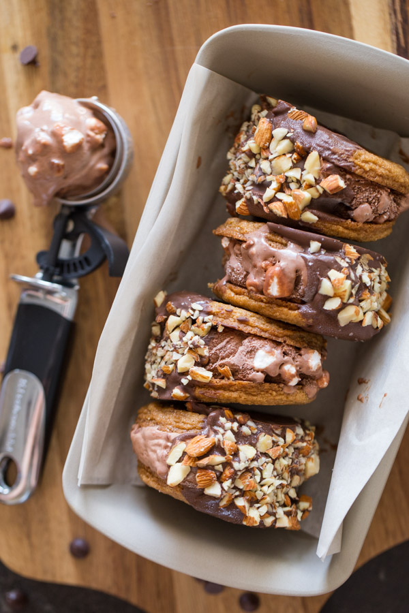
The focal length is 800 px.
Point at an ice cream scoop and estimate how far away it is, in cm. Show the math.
Pixel: (63, 146)
Edges: (62, 197), (66, 96)
Apparent size = √((66 − 62)² + (197 − 96)²) = 101 px
Physical size ≈ 5.2 cm
Depth = focal length × physical size / apparent size = 800 × 5.2 / 101 = 41.2 cm
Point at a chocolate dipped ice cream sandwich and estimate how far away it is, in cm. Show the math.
Pixel: (228, 462)
Edges: (131, 434), (301, 482)
Apparent size = √((301 − 131)² + (482 − 434)²) = 177 px
Physical size ≈ 8.1 cm
Depth = focal length × physical size / apparent size = 800 × 8.1 / 177 = 36.6 cm
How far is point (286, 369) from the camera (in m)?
0.359
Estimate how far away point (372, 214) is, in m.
0.359
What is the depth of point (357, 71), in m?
0.366
